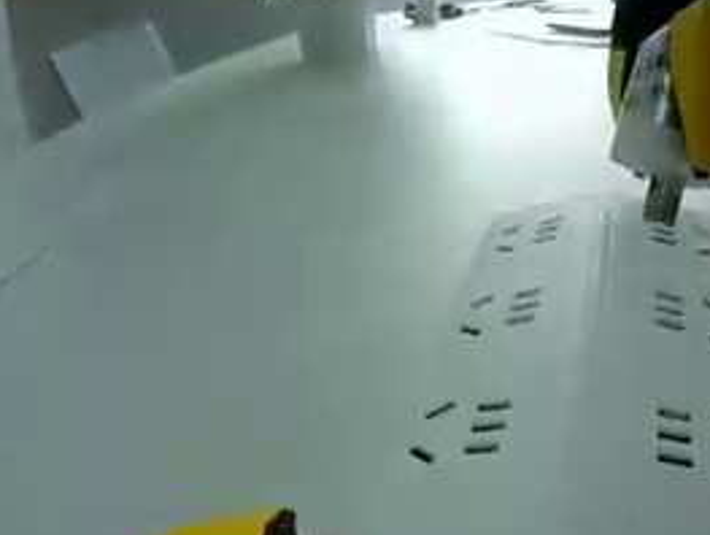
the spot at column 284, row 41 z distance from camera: 141.2 cm
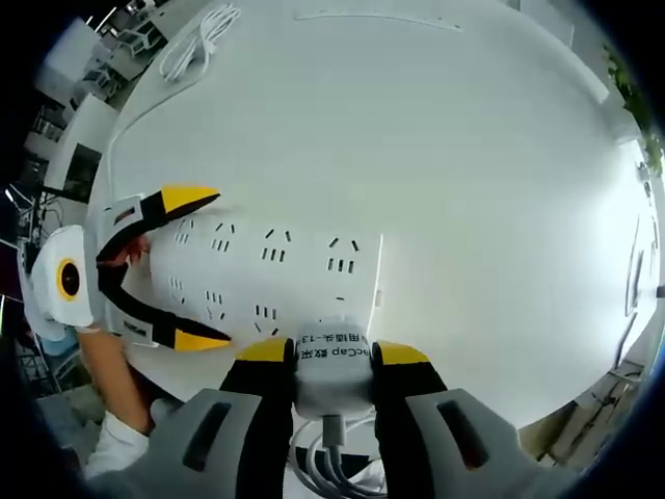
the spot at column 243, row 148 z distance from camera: 18.7 cm
